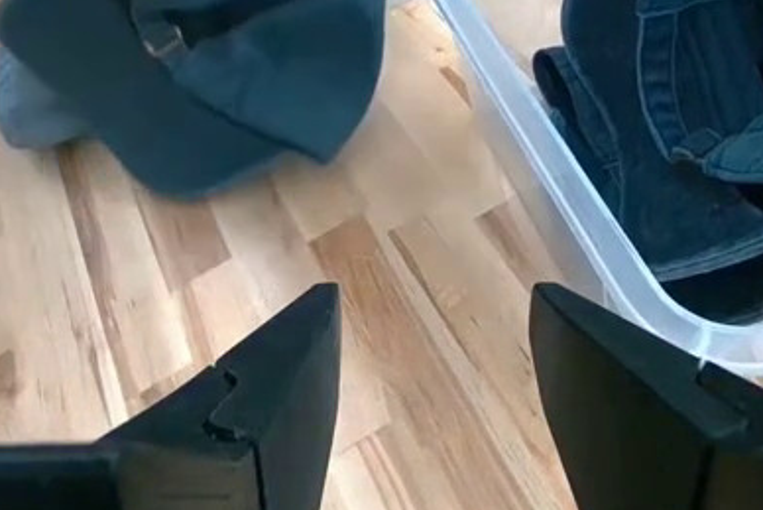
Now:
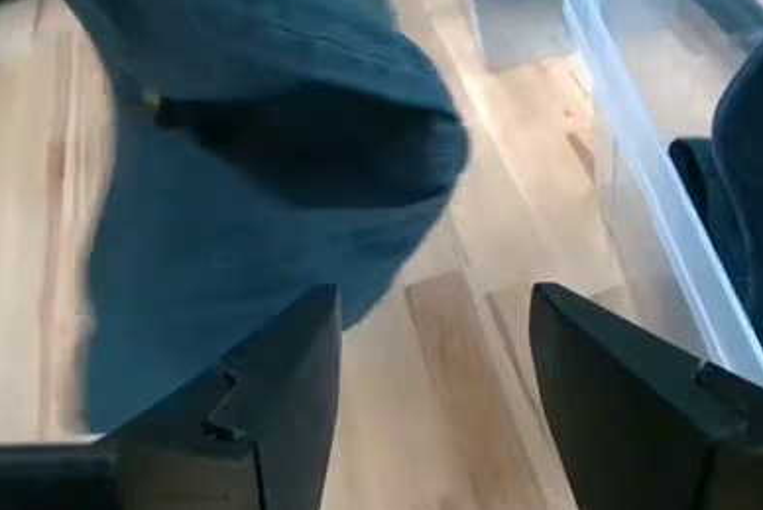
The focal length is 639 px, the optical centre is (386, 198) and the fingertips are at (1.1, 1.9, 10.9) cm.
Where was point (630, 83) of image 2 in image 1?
[474, 8]
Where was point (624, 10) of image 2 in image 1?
out of view
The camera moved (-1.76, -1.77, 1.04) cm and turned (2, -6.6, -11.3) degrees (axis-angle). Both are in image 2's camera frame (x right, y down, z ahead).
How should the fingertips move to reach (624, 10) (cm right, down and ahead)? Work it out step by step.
Match in image 1: out of view, so can't triangulate
Estimated depth ≈ 29.7 cm
Right of the camera = (x − centre x) × depth ÷ focal length = (624 − 386) × 29.7 ÷ 639 = 11.1 cm
Down from the camera = (y − centre y) × depth ÷ focal length = (10 − 198) × 29.7 ÷ 639 = -8.7 cm
Offset = (right, down, depth) − fingertips = (11.1, -8.7, 29.7) − (1.1, 1.9, 10.9) = (10.0, -10.6, 18.8) cm
Is that point where the fingertips would close? no
